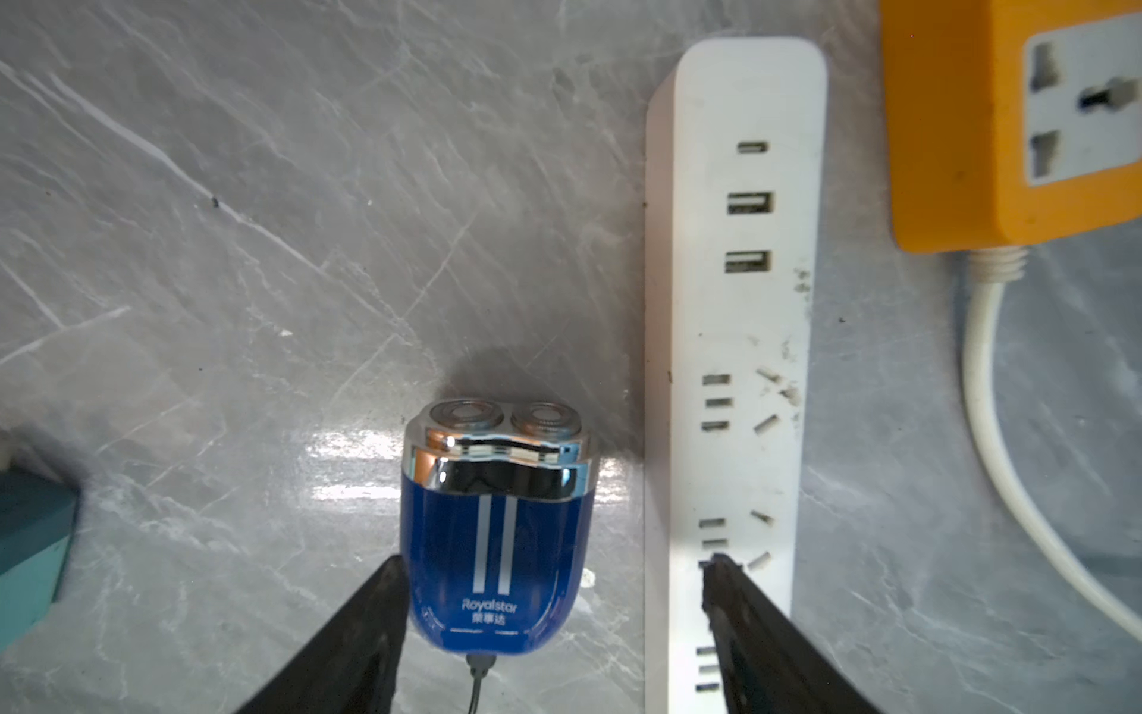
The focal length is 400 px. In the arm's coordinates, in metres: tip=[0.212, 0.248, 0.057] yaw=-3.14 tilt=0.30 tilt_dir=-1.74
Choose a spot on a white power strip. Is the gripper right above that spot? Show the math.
White power strip: at (735, 117)
Spot straight below the gripper: (558, 541)
Error right in the picture ≈ 0.045 m
Error up in the picture ≈ 0.103 m
Picture right, in the arm's axes = (cos(yaw), sin(yaw)) = (cos(-3.14), sin(-3.14)) = (-1.000, -0.002)
Picture up, in the arm's axes = (-sin(yaw), cos(yaw)) = (0.002, -1.000)
Move = error right · picture right + error up · picture up = 0.045 · (-1.000, -0.002) + 0.103 · (0.002, -1.000) = (-0.045, -0.103) m
New position = tip + move = (0.212, 0.248) + (-0.045, -0.103) = (0.167, 0.145) m
Length of the move = √((-0.045)² + (-0.103)²) = 0.112 m
Lined up (within 0.02 m)? 0.112 ≥ 0.02, so no
